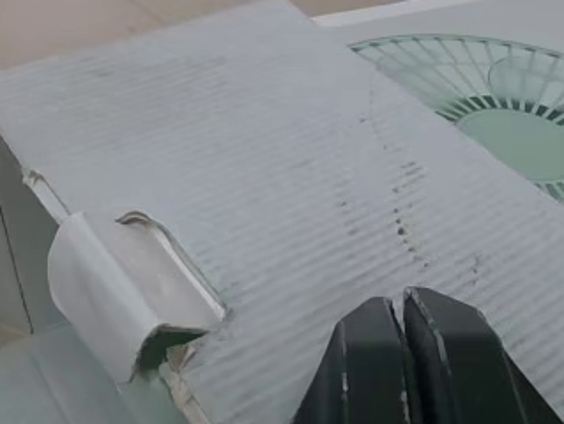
Q: Checking: how far is the surface at (15, 378) from my camera right now, in mm? Answer in JSON.
A: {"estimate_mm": 195}
Q: What's the camera's distance to the surface at (282, 280), in mm? Answer in JSON.
A: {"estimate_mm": 111}
Q: How much extra distance from the camera does the surface at (214, 106) have compared with the surface at (471, 366), in mm? Answer in JSON.
A: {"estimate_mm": 77}
Q: the surface at (499, 18) or the surface at (497, 400) nearer to camera
Answer in JSON.
A: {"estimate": "surface at (497, 400)"}
Q: Need depth of the surface at (108, 18) from the camera. [mm] Answer in JSON.
A: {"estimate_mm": 392}
Q: From the surface at (471, 366), how far is the surface at (214, 106), in mm? Answer in JSON.
A: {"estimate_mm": 92}
Q: The surface at (108, 18) to the surface at (499, 18), how far, in mm? Answer in JSON.
A: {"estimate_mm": 244}
Q: How far apart, point to point, are the surface at (15, 378) and the surface at (497, 400), in mm? Answer in JSON.
A: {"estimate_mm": 162}
